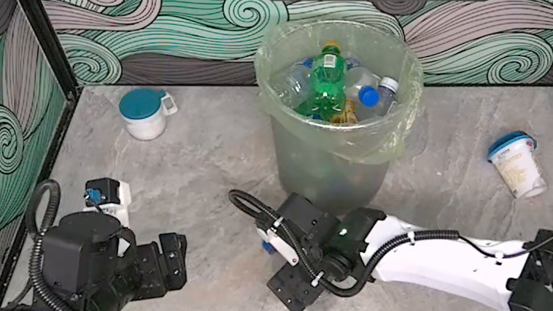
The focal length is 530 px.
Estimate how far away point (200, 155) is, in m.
1.115
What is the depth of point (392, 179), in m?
1.073
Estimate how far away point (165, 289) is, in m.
0.612
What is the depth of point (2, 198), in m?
1.003
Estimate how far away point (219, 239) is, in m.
0.985
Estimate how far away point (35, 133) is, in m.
1.126
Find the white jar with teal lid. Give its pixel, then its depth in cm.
(144, 111), 108.4 cm
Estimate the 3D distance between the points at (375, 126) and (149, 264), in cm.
37.4
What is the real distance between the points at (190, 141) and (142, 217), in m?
0.201
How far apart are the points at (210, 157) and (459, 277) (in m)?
0.682
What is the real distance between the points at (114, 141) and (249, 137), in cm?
28.7
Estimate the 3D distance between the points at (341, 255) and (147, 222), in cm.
51.1
